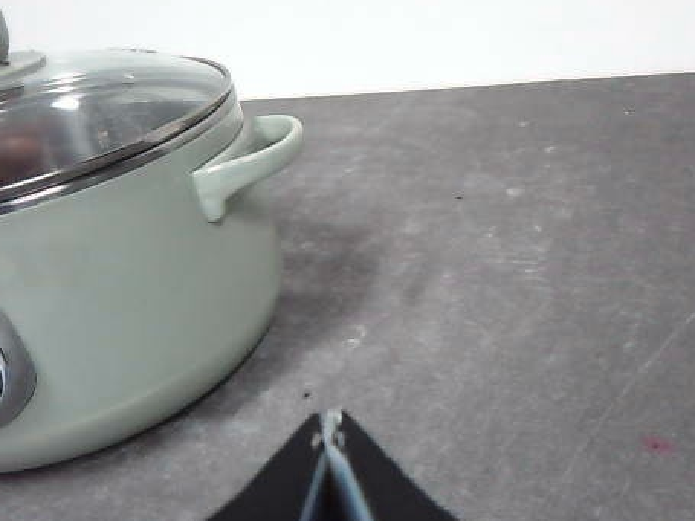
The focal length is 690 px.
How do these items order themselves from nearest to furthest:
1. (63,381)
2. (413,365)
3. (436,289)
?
1. (63,381)
2. (413,365)
3. (436,289)

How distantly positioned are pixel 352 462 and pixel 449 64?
72.9 cm

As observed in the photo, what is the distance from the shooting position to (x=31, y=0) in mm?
890

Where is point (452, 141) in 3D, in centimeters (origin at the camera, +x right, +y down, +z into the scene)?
(9.6, -10.9, 64.0)

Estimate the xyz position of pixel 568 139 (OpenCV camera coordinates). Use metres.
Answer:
(0.188, -0.102, 0.600)

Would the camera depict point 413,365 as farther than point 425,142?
No

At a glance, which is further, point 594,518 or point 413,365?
point 413,365

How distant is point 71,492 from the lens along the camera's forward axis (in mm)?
308

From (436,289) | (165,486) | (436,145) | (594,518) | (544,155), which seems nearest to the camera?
(594,518)

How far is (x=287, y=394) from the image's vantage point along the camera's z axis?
1.145 ft

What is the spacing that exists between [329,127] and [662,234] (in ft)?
1.264

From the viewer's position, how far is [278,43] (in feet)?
2.729

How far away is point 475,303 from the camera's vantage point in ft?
1.313

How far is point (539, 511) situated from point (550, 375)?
0.278ft

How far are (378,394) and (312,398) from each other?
0.110 ft

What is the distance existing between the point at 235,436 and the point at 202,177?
0.406ft

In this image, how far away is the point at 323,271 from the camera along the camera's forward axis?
18.13 inches

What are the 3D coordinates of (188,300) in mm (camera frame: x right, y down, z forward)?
(-72, 18, 308)

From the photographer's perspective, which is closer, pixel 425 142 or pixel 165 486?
pixel 165 486

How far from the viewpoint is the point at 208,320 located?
1.047 feet

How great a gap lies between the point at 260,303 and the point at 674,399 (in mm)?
199

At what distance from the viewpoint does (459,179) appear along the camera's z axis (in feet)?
1.851

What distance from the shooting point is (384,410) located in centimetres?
32.9
